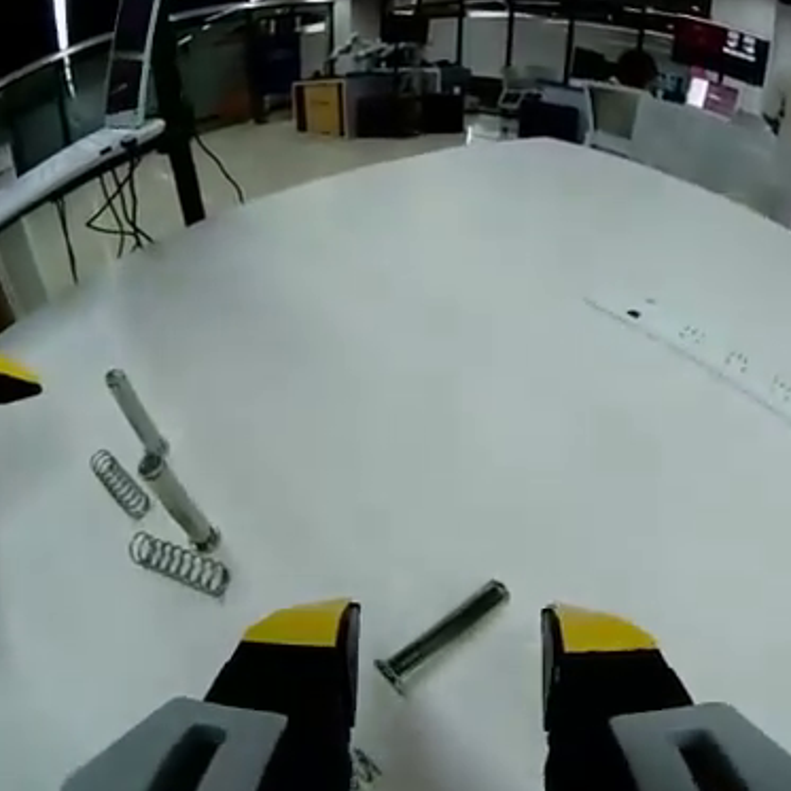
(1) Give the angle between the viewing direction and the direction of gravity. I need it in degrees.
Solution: 47 deg
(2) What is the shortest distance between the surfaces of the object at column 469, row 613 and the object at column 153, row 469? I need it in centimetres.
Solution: 9.3 cm
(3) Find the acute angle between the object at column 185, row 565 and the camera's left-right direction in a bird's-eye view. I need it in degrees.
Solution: 16 deg
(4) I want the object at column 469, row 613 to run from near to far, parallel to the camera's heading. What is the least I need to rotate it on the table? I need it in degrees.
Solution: 60 deg
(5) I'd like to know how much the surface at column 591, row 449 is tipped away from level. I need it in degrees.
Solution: 0 deg
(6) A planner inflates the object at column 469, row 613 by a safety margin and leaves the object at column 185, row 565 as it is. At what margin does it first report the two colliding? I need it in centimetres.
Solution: 7.4 cm
